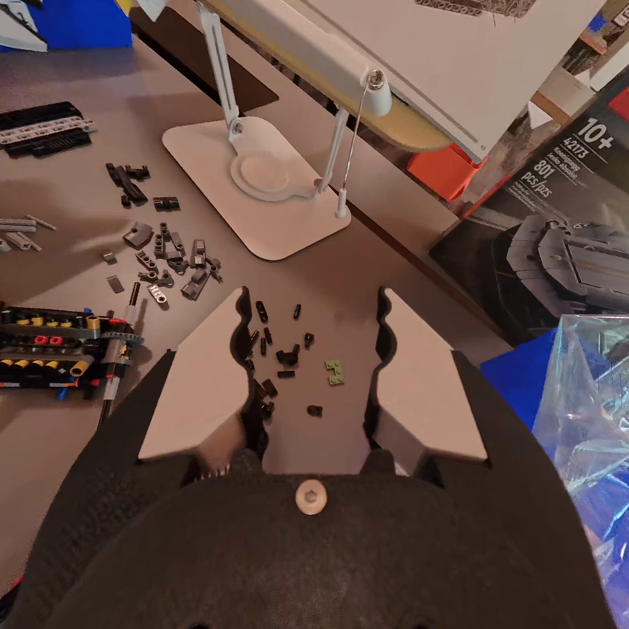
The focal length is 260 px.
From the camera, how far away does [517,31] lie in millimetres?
176

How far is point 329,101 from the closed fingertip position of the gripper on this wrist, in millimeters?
2006

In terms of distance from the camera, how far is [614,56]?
11.065ft

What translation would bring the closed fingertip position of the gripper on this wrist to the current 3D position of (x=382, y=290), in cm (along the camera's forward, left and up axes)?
(-2.3, -3.3, -0.3)

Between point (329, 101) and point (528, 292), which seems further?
point (329, 101)

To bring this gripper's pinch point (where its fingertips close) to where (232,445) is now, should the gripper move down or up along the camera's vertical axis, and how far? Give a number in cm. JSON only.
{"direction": "down", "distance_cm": 4.9}

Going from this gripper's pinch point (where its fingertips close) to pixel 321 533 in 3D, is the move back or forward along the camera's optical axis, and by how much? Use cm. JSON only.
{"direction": "back", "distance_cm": 10.8}

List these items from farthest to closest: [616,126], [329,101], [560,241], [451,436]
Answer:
[329,101]
[560,241]
[616,126]
[451,436]

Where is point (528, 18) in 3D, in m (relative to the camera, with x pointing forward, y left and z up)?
(0.174, -0.141, 0.195)

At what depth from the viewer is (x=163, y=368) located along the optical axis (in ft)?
0.270

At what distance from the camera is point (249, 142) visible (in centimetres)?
36.9

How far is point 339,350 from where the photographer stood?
0.287m

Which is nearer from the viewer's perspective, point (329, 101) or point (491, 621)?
point (491, 621)

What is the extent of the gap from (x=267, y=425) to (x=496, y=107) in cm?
30.2

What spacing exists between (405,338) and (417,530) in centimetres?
6.0

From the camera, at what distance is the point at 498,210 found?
1.019 ft

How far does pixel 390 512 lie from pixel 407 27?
0.269 metres

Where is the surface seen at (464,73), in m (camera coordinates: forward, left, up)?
(0.183, -0.104, 0.168)

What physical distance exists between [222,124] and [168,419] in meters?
0.430

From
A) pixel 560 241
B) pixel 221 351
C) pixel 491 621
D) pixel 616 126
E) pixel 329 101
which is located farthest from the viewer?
pixel 329 101

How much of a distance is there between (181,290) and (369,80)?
22.5 cm

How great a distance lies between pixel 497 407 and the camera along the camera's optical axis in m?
0.072

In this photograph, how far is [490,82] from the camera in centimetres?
18.4

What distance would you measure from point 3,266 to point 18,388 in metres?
0.106

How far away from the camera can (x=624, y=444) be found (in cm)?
12.0

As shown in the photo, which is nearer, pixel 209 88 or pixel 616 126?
pixel 616 126

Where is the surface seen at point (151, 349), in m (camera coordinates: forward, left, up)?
(0.229, 0.141, -0.030)
